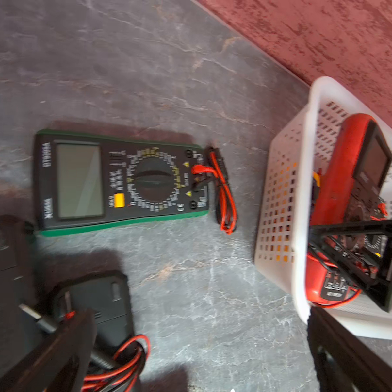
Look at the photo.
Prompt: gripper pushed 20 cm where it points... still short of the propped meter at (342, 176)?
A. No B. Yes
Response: A.

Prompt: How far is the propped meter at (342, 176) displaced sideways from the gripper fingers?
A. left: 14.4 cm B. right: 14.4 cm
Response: B.

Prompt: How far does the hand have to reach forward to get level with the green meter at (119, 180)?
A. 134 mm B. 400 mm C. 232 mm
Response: A.

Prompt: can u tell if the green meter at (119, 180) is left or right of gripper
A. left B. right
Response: A.

